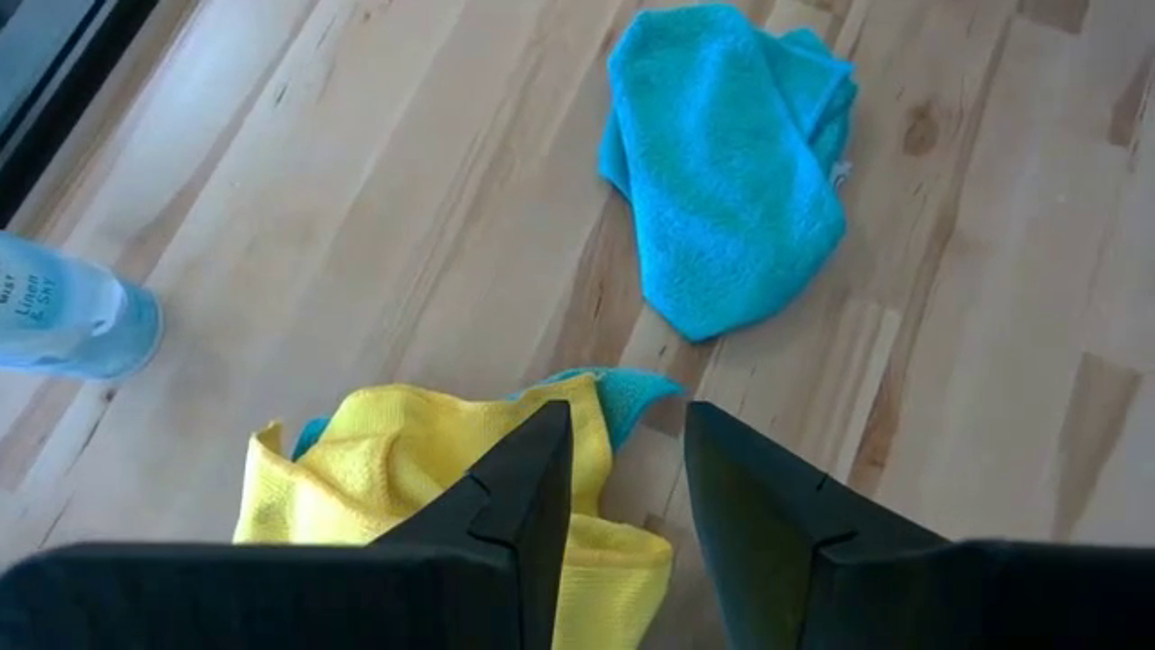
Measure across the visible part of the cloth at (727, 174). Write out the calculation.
Actual span ≈ 12.6 cm
Opposite edges: (600, 163), (832, 184)
Span in the image = sqrt((832 - 600)^2 + (184 - 163)^2) = 233 px
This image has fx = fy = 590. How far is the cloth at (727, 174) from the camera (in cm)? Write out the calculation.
Depth = focal length * actual span / span in the image = 590 * 12.6 / 233 = 31.9 cm
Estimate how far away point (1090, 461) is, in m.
0.301
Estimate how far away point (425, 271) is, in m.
0.331
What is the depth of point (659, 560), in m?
0.251
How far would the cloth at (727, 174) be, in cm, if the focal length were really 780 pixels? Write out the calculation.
Depth = focal length * actual span / span in the image = 780 * 12.6 / 233 = 42.2 cm
